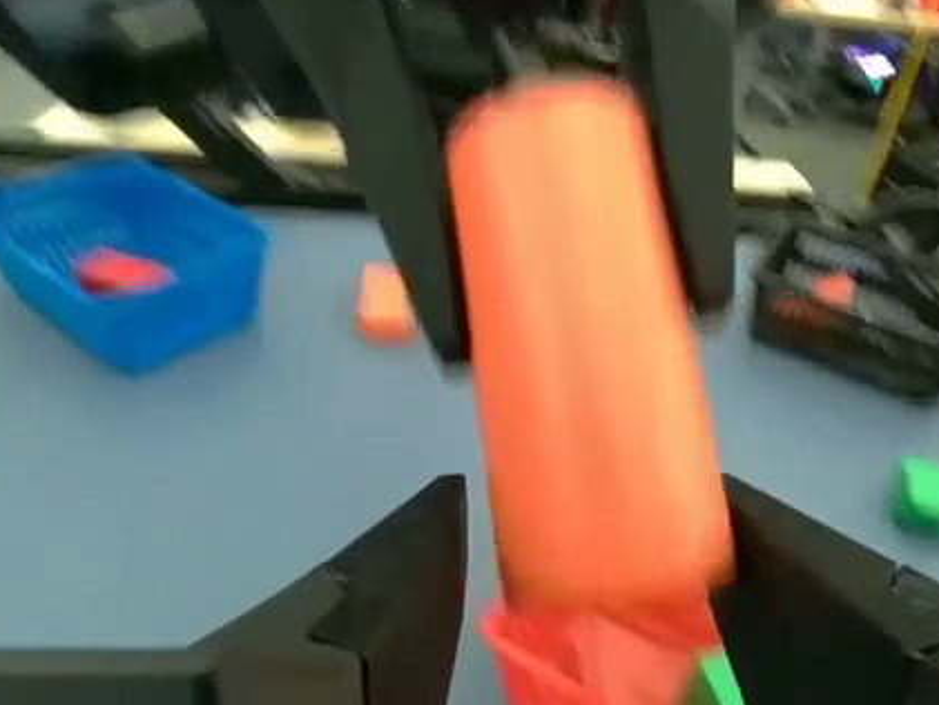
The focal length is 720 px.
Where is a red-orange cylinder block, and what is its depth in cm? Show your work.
Pixel: (589, 389)
Endpoints: (473, 357), (689, 327)
Apparent size = sqrt((689 - 473)^2 + (357 - 327)^2) = 218 px
Real size: about 2.8 cm
Depth = focal length * real size / apparent size = 720 * 2.8 / 218 = 9.2 cm
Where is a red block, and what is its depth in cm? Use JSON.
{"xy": [114, 273], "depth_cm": 43.5}
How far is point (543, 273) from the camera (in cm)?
9.0
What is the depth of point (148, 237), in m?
0.49
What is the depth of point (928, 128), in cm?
334.9
